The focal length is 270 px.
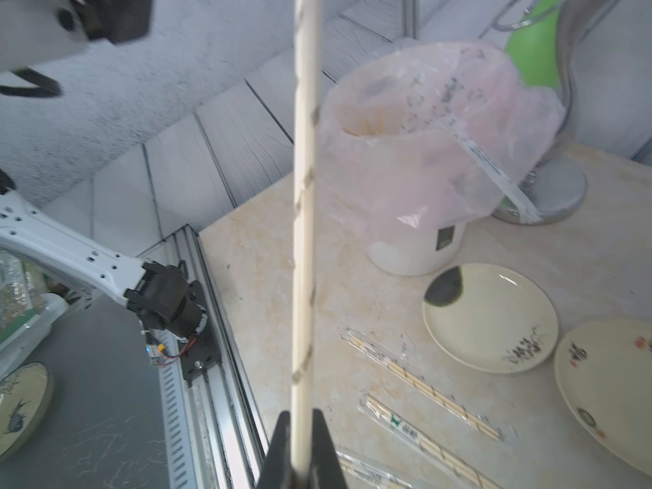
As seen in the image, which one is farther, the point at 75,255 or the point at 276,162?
the point at 276,162

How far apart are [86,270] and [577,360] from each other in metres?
0.62

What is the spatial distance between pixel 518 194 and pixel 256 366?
0.39 m

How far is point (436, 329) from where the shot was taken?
1.262 ft

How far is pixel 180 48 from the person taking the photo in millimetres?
504

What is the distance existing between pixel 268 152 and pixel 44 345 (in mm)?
659

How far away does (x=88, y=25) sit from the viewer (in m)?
0.12

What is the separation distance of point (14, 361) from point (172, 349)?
383 millimetres

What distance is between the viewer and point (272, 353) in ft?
1.40

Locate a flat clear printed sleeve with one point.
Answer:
(484, 161)

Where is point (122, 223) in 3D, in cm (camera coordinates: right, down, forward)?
(-48.0, -4.6, 61.0)

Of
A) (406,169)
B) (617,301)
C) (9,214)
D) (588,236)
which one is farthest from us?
(588,236)

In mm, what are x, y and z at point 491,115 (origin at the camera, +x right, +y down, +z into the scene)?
(146, -106, 264)

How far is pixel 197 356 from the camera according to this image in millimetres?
442

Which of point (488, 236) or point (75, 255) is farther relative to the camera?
point (488, 236)

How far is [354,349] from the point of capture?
0.40m

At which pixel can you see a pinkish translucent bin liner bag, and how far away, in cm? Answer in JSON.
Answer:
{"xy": [424, 148], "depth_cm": 27.0}

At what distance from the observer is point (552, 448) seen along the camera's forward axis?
0.965 ft

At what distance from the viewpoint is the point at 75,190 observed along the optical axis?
529 mm

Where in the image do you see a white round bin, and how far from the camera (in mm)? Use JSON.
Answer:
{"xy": [411, 254], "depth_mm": 406}
